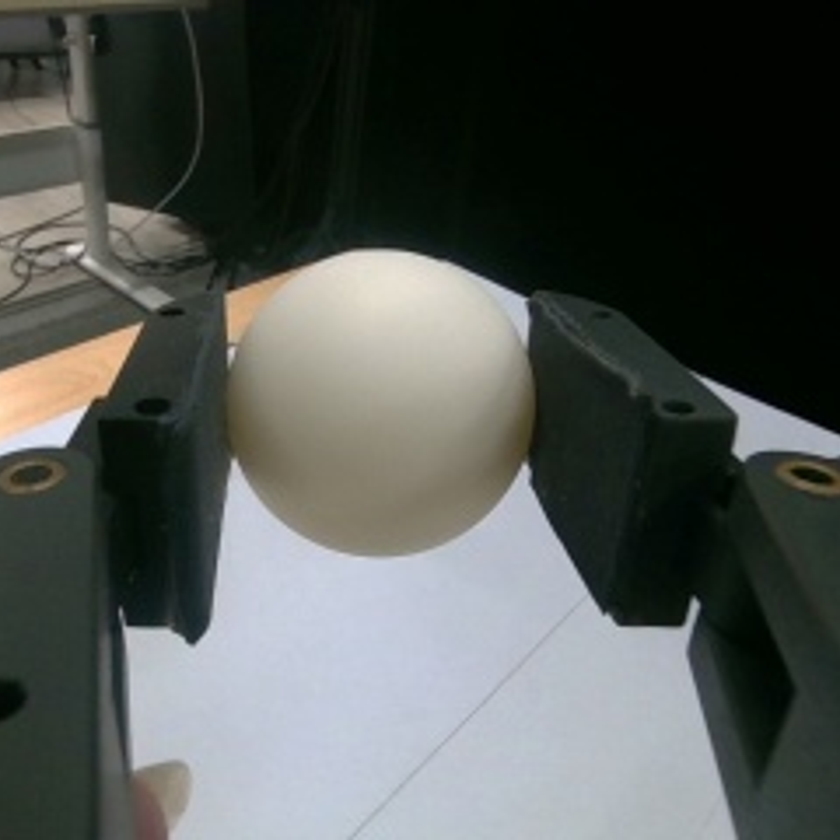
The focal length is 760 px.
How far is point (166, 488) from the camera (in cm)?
8.3
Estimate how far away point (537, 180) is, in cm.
139.6
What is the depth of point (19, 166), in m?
1.877
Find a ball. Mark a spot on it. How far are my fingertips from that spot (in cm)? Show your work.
Where the fingertips would meet: pixel (361, 386), depth: about 10.8 cm
Ball: pixel (379, 400), depth: about 10.3 cm
Ahead = object depth - fingertip depth = 10.3 - 10.8 = -0.5 cm
Right of the fingertips: about 0.2 cm
Down from the fingertips: about 0.2 cm
Total distance = sqrt(ahead^2 + right^2 + down^2) = sqrt((-0.5)^2 + 0.2^2 + 0.2^2) = 0.6 cm
